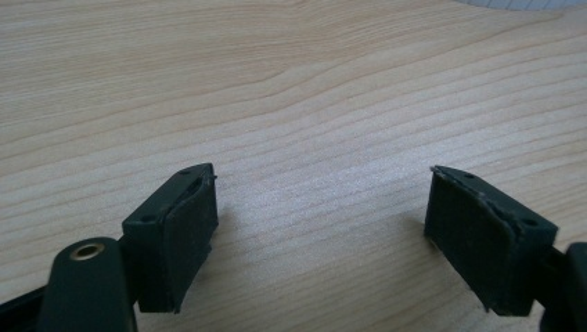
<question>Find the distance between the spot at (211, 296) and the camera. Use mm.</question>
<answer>The spot at (211, 296) sits about 98 millimetres away.</answer>
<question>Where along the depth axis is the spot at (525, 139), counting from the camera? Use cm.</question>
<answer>It's roughly 13 centimetres from the lens.</answer>
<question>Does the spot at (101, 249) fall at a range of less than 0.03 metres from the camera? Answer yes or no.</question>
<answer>No</answer>
